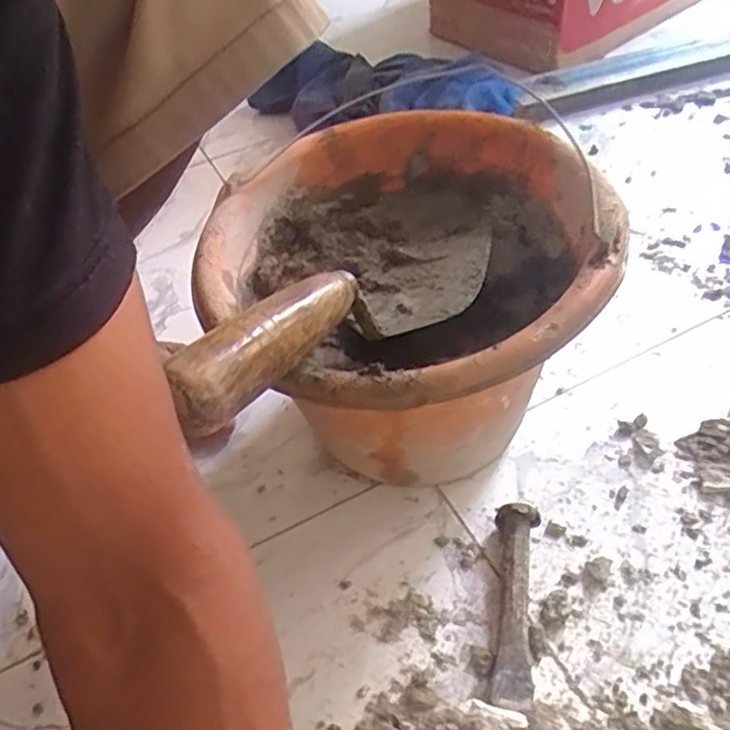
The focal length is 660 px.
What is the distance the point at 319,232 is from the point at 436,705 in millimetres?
298

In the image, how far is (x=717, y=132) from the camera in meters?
0.70

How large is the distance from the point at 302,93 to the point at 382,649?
1.994ft

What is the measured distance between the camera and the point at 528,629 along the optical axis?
379mm

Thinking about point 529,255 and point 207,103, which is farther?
point 529,255

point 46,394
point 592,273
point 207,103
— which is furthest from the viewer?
point 592,273

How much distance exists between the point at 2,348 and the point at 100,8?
123 mm

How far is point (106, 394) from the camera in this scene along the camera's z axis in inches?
7.79

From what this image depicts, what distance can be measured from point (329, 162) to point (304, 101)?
13.36 inches

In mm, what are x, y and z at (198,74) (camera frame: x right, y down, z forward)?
(-61, -107, 244)

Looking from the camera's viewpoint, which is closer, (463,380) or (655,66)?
(463,380)

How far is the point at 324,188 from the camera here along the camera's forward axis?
470 millimetres

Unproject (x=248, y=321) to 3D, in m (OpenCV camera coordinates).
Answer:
(-0.050, -0.019, 0.284)

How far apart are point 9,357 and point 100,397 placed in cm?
2.8

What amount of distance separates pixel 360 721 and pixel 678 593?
20.0 cm

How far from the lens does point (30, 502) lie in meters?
0.19

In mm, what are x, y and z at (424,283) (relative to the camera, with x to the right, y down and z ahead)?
(37, -51, 410)

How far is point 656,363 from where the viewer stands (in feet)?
1.66

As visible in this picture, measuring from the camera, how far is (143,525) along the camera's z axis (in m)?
0.20

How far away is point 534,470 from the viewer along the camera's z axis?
0.46 metres

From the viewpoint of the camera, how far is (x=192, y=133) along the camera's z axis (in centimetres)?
25.7

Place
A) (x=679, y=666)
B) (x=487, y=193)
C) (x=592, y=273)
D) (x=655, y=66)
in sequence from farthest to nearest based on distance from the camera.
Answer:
(x=655, y=66) > (x=487, y=193) > (x=679, y=666) > (x=592, y=273)

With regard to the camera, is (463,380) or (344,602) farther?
(344,602)
